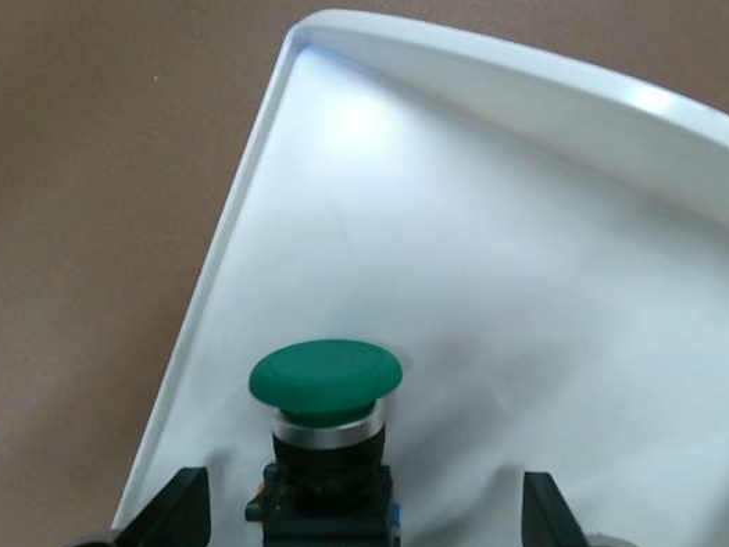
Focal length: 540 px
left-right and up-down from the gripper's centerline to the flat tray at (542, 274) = 2.2 inches to the right, then 2.5 inches up
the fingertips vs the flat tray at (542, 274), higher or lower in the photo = lower
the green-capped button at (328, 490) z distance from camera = 5.8 inches
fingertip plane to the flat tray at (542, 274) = 0.9 inches
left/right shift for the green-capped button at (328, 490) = 0.4 inches to the left
